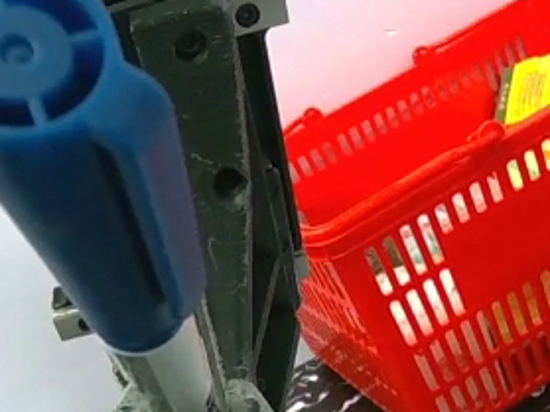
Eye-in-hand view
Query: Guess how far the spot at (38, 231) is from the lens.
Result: Approximately 2.6 inches
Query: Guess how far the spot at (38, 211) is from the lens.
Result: Approximately 2.5 inches
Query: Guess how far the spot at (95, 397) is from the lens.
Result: Approximately 32.9 inches
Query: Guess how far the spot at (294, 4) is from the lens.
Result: Approximately 33.0 inches
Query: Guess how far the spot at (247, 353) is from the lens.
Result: Approximately 7.0 inches
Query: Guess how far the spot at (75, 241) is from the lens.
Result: Approximately 2.7 inches
